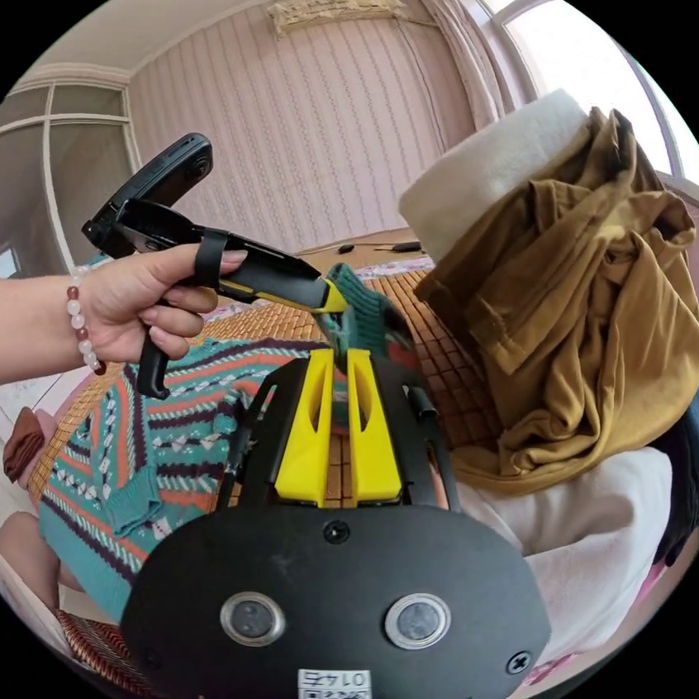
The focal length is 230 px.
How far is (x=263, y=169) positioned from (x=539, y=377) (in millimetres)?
1944

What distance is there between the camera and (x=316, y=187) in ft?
4.688

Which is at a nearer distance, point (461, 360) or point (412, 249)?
point (461, 360)

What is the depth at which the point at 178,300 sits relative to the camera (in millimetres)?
125

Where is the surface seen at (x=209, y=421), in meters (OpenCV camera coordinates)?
(-0.220, 0.115, 0.315)

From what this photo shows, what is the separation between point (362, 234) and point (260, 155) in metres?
0.985

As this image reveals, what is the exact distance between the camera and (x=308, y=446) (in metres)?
0.070

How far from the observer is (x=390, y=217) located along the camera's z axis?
156.9 centimetres

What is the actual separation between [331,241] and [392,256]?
0.901m

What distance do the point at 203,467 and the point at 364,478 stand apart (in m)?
0.296

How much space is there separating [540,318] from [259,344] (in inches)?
19.19

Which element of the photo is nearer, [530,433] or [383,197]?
[530,433]

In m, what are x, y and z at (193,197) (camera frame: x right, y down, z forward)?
(-1.233, -1.224, 1.365)

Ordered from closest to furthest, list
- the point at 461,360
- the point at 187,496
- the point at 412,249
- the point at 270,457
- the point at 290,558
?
the point at 290,558 → the point at 270,457 → the point at 187,496 → the point at 461,360 → the point at 412,249

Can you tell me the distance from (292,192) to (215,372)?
5.123 ft

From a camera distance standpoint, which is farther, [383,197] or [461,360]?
[383,197]

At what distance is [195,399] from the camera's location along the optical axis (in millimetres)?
381

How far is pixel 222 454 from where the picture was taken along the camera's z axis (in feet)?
0.851

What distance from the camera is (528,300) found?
12.0cm

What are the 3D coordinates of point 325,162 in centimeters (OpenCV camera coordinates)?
(-15.7, -132.8, 133.0)

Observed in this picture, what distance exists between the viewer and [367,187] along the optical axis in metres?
1.443

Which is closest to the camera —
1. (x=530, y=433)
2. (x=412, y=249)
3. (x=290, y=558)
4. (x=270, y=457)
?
(x=290, y=558)

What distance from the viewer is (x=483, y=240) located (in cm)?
13.1
